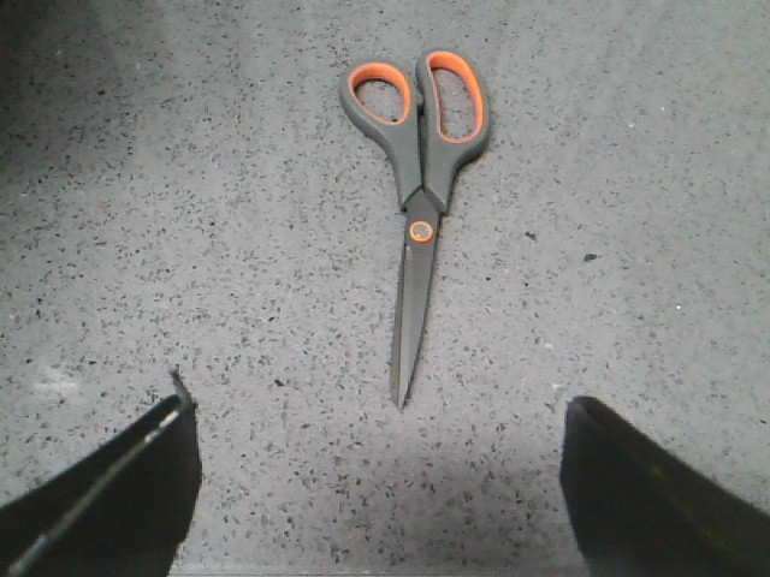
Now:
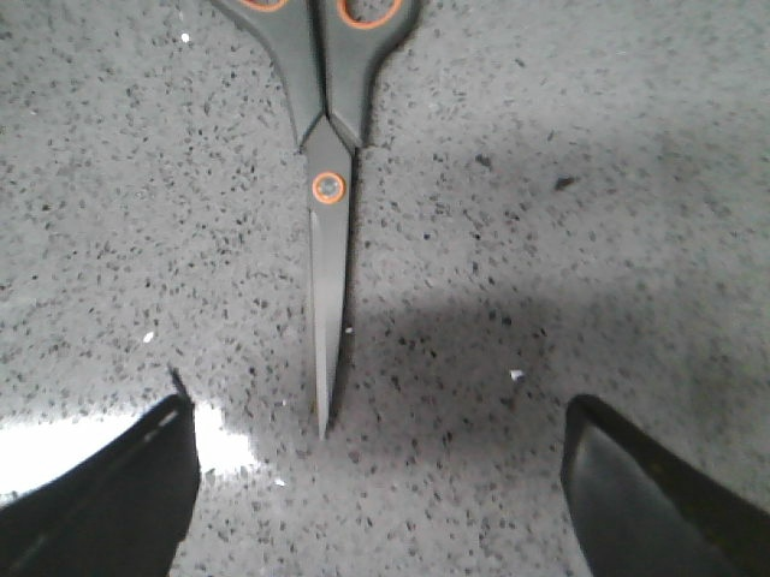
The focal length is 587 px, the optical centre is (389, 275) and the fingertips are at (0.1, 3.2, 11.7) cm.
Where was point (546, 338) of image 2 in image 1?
[580, 362]
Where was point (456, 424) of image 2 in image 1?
[508, 418]
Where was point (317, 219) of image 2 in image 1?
[410, 251]
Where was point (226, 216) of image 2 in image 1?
[342, 246]
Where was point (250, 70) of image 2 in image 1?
[370, 161]
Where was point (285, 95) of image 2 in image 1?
[393, 177]
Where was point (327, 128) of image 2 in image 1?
[423, 196]
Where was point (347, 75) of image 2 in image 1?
[439, 166]
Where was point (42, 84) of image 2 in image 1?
[226, 150]
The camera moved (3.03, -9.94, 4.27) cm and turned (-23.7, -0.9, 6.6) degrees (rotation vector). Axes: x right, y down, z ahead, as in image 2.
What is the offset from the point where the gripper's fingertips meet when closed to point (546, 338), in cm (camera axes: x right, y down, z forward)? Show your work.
Same point in image 1: (580, 362)
Lens distortion: small
With the camera's turn undone = (580, 362) rotated by (23.7, 0.9, -6.6) degrees = (592, 91)
Shift in y = 91 - 338 = -247 px
Pixels from centre = 91 - 275 = -184 px
Depth = (focal length * move down - pixels from centre * move ahead) / shift = (587 * (-9.94) - (-184) * 4.27) / (-247) = (-5834.78 - (-785.68)) / (-247) = -5049.1 / (-247) = 20.4 cm
Right of the camera = (x - centre x) * depth / focal length = (546 - 389) * 20.4 / 587 = 5.5 cm
Down from the camera = (y - centre y) * depth / focal length = (338 - 275) * 20.4 / 587 = 2.2 cm
From the fingertips = (right, down, depth) - fingertips = (5.5, 2.2, 20.4) - (0.1, 3.2, 11.7) = (5.4, -1.0, 8.7) cm
Between the fingers? no
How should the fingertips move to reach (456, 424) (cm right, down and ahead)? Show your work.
Same point in image 1: (508, 418)
Lens distortion: small
With the camera's turn undone = (508, 418) rotated by (23.7, 0.9, -6.6) degrees = (518, 157)
Shift in y = 157 - 424 = -267 px
Pixels from centre = 157 - 275 = -118 px
Depth = (focal length * move down - pixels from centre * move ahead) / shift = (587 * (-9.94) - (-118) * 4.27) / (-267) = (-5834.78 - (-503.86)) / (-267) = -5330.92 / (-267) = 20.0 cm
Right of the camera = (x - centre x) * depth / focal length = (456 - 389) * 20.0 / 587 = 2.3 cm
Down from the camera = (y - centre y) * depth / focal length = (424 - 275) * 20.0 / 587 = 5.1 cm
From the fingertips = (right, down, depth) - fingertips = (2.3, 5.1, 20.0) - (0.1, 3.2, 11.7) = (2.2, 1.9, 8.3) cm
Between the fingers? no
